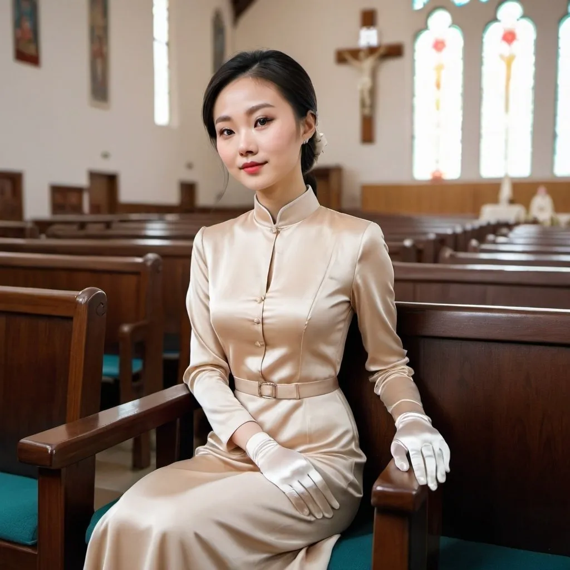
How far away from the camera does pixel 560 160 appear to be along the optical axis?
14.9m

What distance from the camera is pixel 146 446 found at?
278 centimetres

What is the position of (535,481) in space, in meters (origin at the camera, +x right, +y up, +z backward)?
(0.50, -0.39, -1.37)

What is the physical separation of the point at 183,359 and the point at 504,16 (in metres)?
14.7

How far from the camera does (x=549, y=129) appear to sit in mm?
14734

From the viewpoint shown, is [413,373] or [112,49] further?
[112,49]

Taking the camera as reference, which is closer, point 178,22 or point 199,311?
point 199,311

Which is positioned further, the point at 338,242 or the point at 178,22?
the point at 178,22

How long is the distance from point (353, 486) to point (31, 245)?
2637mm

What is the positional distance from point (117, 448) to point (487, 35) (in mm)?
14532

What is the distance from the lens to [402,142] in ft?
51.7

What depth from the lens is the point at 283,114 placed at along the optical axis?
53.9 inches

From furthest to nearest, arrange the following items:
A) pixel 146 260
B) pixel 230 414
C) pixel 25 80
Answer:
1. pixel 25 80
2. pixel 146 260
3. pixel 230 414

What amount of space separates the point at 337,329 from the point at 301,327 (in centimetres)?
9

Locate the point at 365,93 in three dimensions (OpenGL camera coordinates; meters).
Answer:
(1.83, 4.34, -15.66)

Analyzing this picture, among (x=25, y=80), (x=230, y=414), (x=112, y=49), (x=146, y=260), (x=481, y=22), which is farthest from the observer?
(x=481, y=22)

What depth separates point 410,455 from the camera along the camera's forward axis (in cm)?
115

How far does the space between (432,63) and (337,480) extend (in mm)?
15504

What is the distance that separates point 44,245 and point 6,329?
6.38 feet

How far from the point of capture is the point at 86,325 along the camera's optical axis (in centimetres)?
148

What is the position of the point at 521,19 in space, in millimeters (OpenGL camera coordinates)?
(5100, 5725, -14883)

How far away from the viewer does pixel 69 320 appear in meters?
1.56

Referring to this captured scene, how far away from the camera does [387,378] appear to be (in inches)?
54.2
